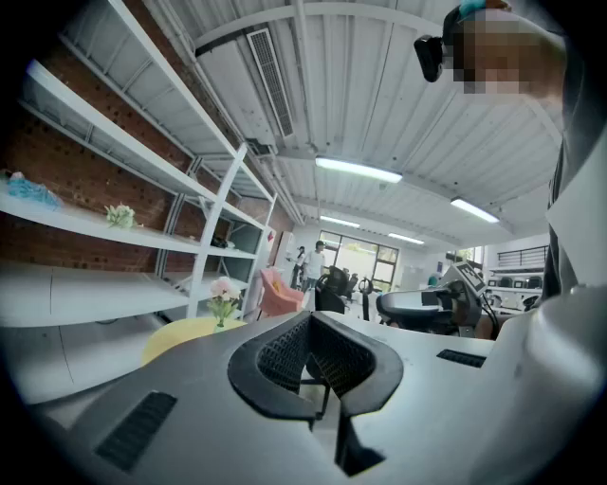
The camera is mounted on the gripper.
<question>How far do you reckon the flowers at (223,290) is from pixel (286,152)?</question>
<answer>~2.39 meters</answer>
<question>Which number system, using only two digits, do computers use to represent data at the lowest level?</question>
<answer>The binary system.</answer>
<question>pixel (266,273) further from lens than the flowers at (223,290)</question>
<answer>yes</answer>
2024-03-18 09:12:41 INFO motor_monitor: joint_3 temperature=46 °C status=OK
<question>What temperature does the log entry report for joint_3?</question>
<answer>The log entry reports a temperature of 46 °C for joint_3.</answer>
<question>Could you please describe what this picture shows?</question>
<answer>The picture is a wide-angle view of a bright indoor workspace with tall shelving on the left, flowers, a pink chair, people in the background and a black gripper-like part in the foreground.</answer>
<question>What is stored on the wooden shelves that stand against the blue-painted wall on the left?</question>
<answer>The wall behind the shelves on the left is reddish-brown brick rather than painted blue.</answer>
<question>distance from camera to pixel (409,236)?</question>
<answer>~4.12 meters</answer>
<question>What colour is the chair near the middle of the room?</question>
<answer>The chair is pink.</answer>
